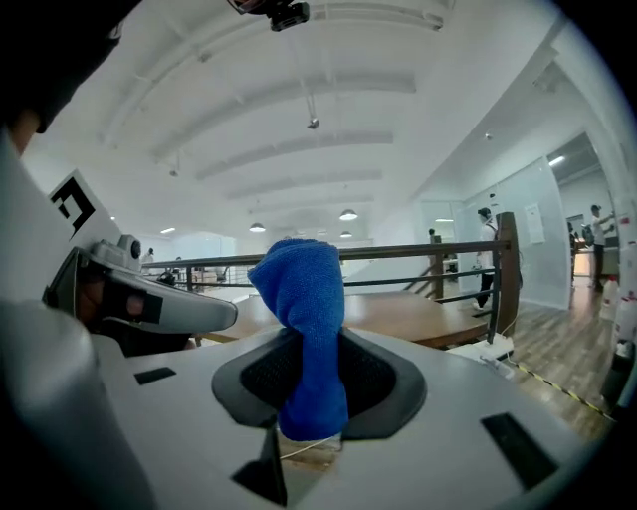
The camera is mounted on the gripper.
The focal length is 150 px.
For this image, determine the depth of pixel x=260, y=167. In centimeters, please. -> 364.7 centimeters.
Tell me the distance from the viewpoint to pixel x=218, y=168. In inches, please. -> 131.7 inches.
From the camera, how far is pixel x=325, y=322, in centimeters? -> 9.2 centimeters.
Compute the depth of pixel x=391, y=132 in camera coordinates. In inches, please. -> 105.4 inches.
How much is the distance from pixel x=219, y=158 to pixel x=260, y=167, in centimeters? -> 111.3 centimeters.
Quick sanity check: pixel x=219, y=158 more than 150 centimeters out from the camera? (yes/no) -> Yes.
